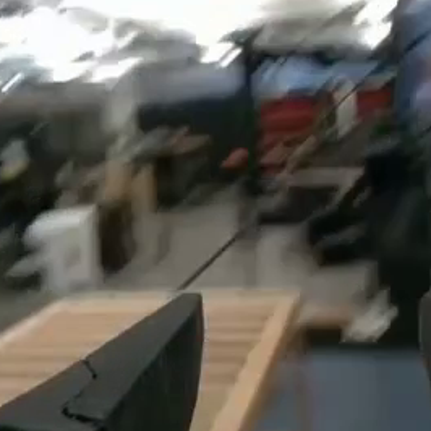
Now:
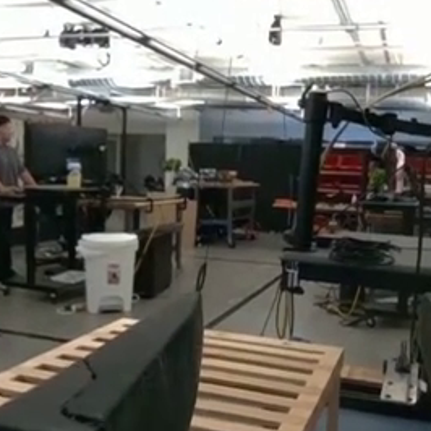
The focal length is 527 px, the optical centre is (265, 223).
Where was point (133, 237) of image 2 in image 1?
[90, 211]
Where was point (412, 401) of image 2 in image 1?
[380, 331]
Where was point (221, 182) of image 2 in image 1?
[172, 141]
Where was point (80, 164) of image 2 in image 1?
[24, 143]
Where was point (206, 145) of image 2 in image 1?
[149, 107]
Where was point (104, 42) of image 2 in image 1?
[23, 12]
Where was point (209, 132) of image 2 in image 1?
[150, 93]
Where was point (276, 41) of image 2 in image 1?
out of view
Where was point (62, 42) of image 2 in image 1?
out of view
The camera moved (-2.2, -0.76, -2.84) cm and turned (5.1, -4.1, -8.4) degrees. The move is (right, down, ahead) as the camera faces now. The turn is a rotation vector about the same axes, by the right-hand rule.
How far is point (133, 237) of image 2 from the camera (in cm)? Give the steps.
Match in image 1: (90, 211)
Lens distortion: small
With the camera's turn undone = (90, 211) rotated by (-5.1, 4.1, 8.4) degrees = (131, 235)
Shift in x = 131 - 133 = -2 px, too small to triangulate
Estimated depth ≈ 411.0 cm
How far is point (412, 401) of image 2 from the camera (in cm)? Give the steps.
Match in image 1: (380, 331)
Lens distortion: small
With the camera's turn undone = (380, 331) rotated by (-5.1, 4.1, 8.4) degrees = (402, 402)
Shift in x = 402 - 412 = -10 px
Pixels from centre = 402 - 265 = 137 px
Depth = (focal length · move right - pixels from centre · move ahead) / shift = (527 · (-2.2) - 137 · (-2.84)) / (-10) = (-1159.4 - (-389.08)) / (-10) = -770.32 / (-10) = 77.0 cm
